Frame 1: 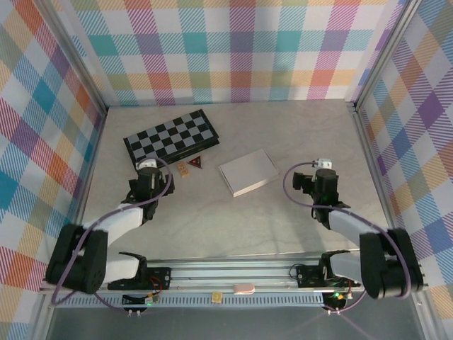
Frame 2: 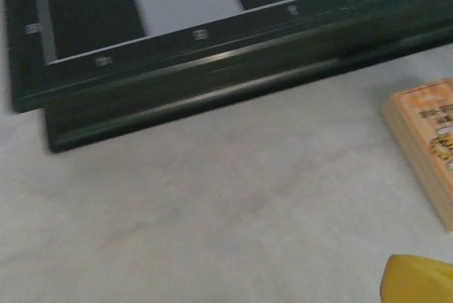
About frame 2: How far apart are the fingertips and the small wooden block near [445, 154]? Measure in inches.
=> about 4.9 inches
